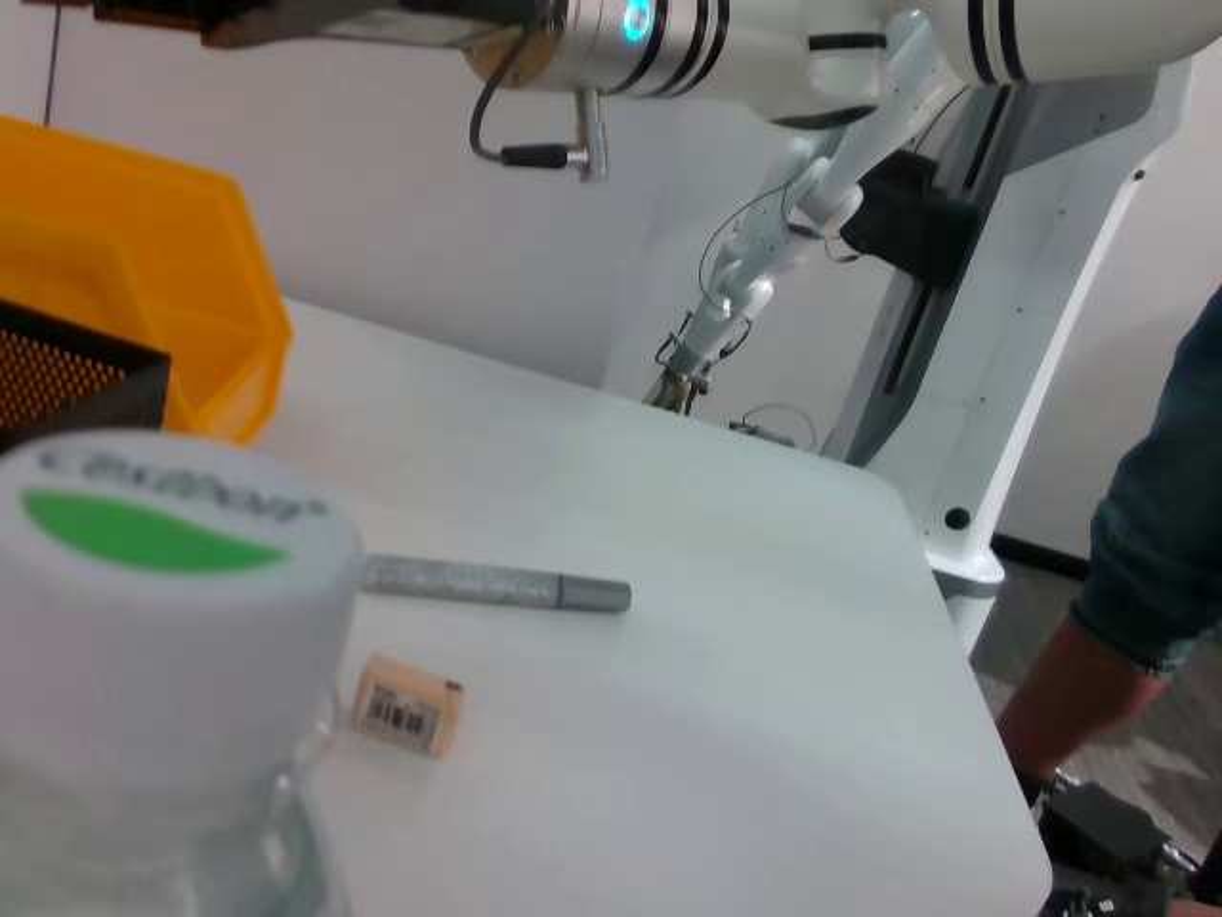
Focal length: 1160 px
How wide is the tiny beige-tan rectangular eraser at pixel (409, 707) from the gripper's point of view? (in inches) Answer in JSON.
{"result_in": 1.3}
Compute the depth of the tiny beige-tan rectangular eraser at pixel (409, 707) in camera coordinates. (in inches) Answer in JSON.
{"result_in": 14.4}
